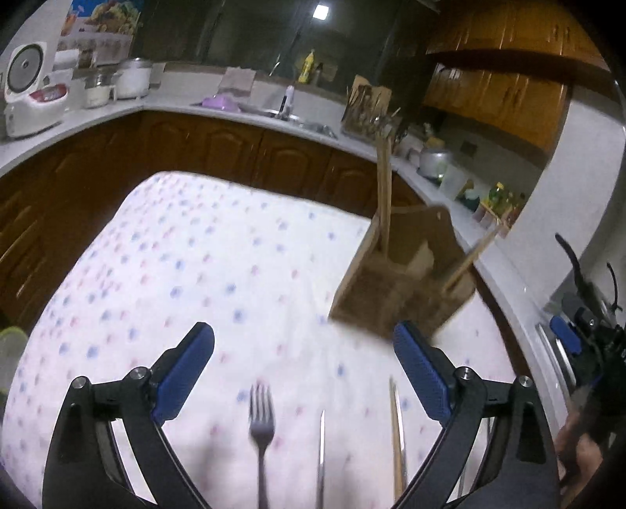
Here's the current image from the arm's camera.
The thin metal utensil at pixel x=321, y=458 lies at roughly 16.9 centimeters from the camera.
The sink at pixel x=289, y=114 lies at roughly 139.8 centimeters from the camera.
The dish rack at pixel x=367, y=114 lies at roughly 129.1 centimeters from the camera.
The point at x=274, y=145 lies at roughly 109.5 centimeters from the camera.
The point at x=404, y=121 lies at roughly 128.6 centimeters from the camera.
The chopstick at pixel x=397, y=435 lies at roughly 20.2 centimeters from the camera.
